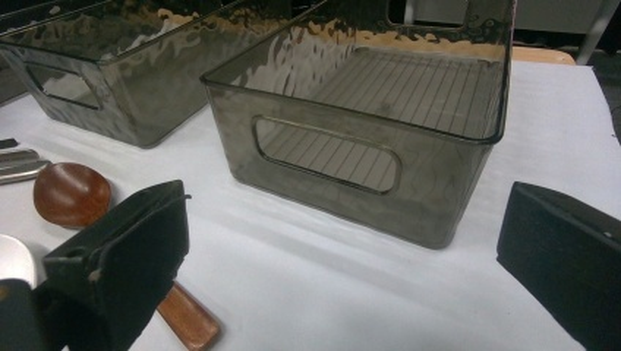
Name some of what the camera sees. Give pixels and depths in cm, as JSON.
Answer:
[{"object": "brown wooden spoon", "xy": [71, 193], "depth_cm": 20.4}]

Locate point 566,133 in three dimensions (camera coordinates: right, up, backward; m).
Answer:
(0.198, 0.032, -0.244)

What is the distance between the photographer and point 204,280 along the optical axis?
17.1 centimetres

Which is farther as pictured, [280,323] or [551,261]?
[280,323]

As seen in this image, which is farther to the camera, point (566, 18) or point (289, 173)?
point (566, 18)

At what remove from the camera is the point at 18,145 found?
0.928 feet

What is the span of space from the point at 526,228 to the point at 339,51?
0.303 metres

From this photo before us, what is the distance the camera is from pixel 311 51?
287 millimetres

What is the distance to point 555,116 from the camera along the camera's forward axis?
26.2 cm

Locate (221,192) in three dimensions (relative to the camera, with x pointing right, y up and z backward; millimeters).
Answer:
(-61, -12, -221)

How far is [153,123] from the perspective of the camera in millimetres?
259

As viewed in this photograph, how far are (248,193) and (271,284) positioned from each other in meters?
0.071

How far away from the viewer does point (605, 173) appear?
0.211 meters

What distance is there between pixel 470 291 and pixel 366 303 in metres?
0.052

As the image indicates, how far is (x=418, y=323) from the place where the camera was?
147mm

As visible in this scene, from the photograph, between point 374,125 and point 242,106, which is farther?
point 242,106

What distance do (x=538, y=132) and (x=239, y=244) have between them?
0.240 metres

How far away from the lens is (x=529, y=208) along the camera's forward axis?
7.5 cm
